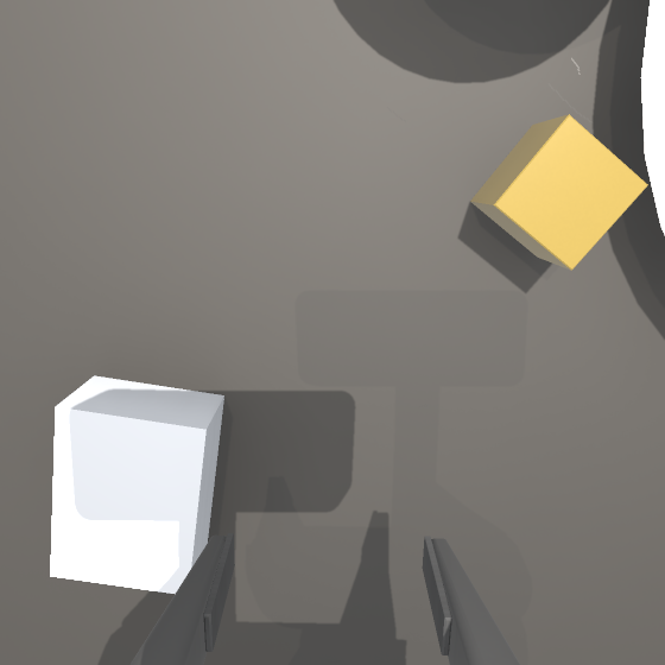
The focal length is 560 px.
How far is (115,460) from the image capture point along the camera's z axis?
0.17 m

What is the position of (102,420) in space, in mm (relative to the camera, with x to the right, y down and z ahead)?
(-70, 27, 170)

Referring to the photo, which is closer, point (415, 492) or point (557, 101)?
point (557, 101)

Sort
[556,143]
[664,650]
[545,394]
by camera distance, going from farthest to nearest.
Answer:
[664,650] > [545,394] > [556,143]

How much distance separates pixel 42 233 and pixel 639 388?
209mm

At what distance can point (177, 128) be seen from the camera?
17.4 centimetres

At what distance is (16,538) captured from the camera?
214 mm

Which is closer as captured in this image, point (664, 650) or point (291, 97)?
point (291, 97)

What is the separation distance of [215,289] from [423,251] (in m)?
0.07

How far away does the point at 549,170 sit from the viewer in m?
0.15

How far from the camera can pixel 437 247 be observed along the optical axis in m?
0.18

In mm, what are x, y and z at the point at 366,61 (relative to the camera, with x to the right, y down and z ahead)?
(10, -82, 169)

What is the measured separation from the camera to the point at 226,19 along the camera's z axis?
16.6 centimetres

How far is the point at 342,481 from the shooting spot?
8.10 inches

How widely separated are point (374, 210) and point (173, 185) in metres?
0.07

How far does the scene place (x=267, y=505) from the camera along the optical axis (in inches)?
8.22

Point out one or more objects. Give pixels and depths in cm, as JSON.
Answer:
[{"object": "block", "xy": [133, 482], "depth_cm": 17.6}]

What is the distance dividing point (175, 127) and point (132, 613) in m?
0.18
